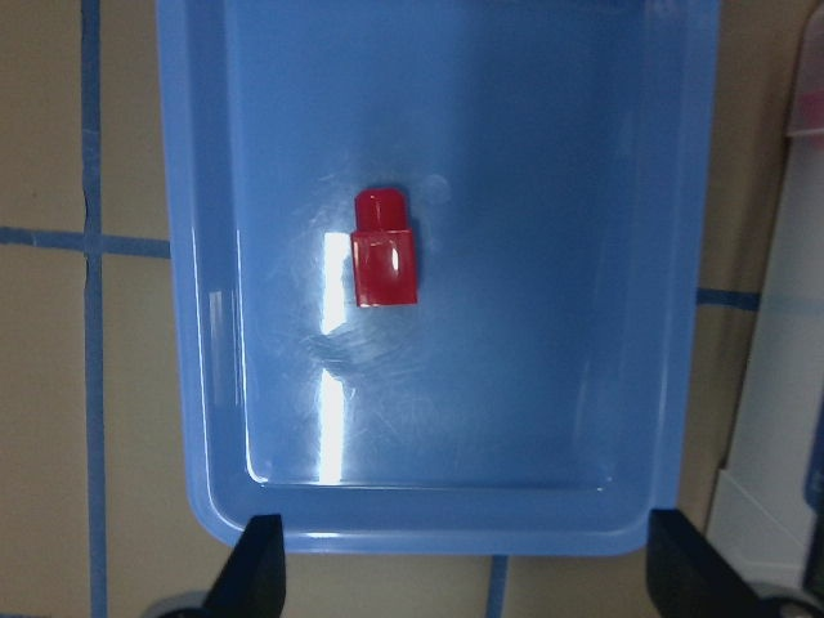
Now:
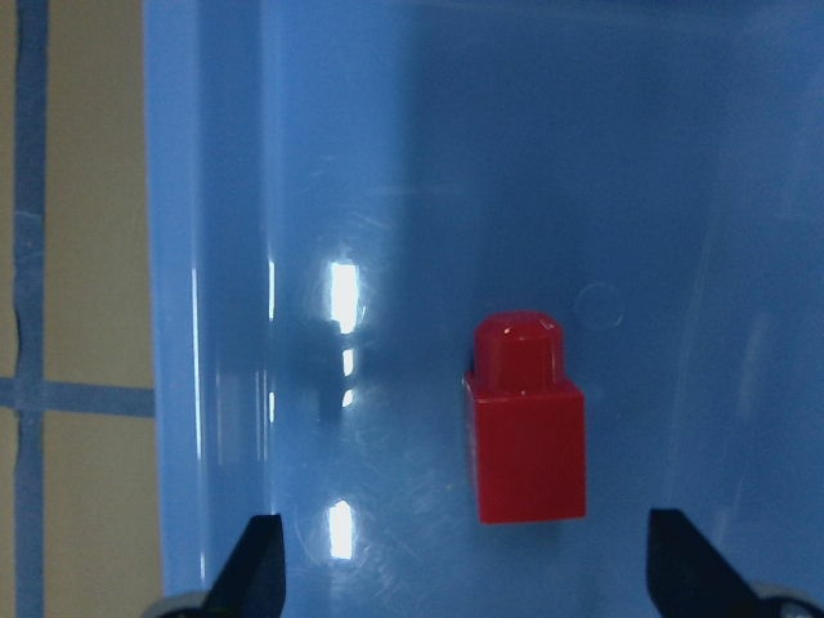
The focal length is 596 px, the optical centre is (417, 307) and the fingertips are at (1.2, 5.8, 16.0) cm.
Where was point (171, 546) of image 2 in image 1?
[182, 323]
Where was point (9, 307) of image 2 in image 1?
[80, 188]
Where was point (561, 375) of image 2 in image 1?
[404, 223]
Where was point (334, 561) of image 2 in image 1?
[277, 332]
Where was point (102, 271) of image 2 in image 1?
[135, 167]
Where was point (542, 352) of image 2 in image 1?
[391, 208]
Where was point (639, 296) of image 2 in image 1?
[458, 185]
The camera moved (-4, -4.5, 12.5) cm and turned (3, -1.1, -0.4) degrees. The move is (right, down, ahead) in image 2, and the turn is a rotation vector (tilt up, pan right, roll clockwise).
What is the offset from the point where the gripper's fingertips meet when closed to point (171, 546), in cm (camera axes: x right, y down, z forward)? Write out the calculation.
Match in image 1: (182, 323)
Lens distortion: small
Corrected for the turn = (182, 323) rotated by (-3, 1.1, 0.4) degrees = (194, 352)
Shift in y = 352 - 546 = -194 px
Pixels from centre = 352 - 307 = 45 px
Depth = (focal length * move down - pixels from centre * move ahead) / shift = (596 * (-4.5) - 45 * 12.5) / (-194) = (-2682 - 562.5) / (-194) = -3244.5 / (-194) = 16.7 cm
Right of the camera = (x - centre x) * depth / focal length = (171 - 417) * 16.7 / 596 = -6.9 cm
Down from the camera = (y - centre y) * depth / focal length = (546 - 307) * 16.7 / 596 = 6.7 cm
From the fingertips = (right, down, depth) - fingertips = (-6.9, 6.7, 16.7) - (1.2, 5.8, 16.0) = (-8.1, 0.9, 0.7) cm
Between the fingers? no
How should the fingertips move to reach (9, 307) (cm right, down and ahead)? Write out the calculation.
Match in image 1: (80, 188)
Lens distortion: small
Corrected for the turn = (80, 188) rotated by (-3, 1.1, 0.4) degrees = (99, 219)
Shift in x = 99 - 9 = 90 px
Pixels from centre = 99 - 417 = -318 px
Depth = (focal length * move right - pixels from centre * move ahead) / shift = (596 * (-4) - (-318) * 12.5) / 90 = (-2384 - (-3975)) / 90 = 1591 / 90 = 17.7 cm
Right of the camera = (x - centre x) * depth / focal length = (9 - 417) * 17.7 / 596 = -12.1 cm
Down from the camera = (y - centre y) * depth / focal length = (307 - 307) * 17.7 / 596 = 0.0 cm
From the fingertips = (right, down, depth) - fingertips = (-12.1, 0.0, 17.7) - (1.2, 5.8, 16.0) = (-13.3, -5.8, 1.7) cm
Between the fingers? no
